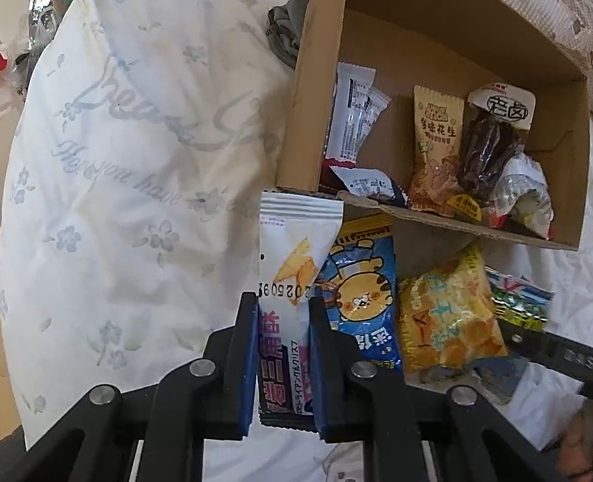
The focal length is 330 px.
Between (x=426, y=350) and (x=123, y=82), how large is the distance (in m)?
0.314

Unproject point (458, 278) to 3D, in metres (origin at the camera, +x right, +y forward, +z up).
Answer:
(0.116, 0.215, -0.028)

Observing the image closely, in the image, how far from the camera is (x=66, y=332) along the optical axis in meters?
0.175

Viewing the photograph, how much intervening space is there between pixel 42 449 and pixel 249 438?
0.174m

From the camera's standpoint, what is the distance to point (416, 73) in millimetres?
261

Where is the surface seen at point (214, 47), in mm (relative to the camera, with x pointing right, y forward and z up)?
(-76, 264, 181)

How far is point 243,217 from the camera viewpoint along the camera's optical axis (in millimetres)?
227

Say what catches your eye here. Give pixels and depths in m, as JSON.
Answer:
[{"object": "slim white-and-purple snack packet", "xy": [292, 287], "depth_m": 0.110}]

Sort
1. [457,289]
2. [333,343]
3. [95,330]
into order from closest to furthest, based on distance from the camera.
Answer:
[333,343], [95,330], [457,289]

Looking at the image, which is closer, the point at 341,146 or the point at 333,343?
the point at 333,343

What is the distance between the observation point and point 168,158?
0.224m

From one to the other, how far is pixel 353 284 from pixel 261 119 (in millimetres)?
147

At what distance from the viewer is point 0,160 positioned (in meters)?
0.573

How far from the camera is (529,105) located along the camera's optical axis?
0.799 feet

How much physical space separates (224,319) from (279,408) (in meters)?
0.113

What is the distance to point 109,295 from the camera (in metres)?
0.191

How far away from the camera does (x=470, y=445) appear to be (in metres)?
0.052

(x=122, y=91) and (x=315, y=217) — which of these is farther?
(x=122, y=91)
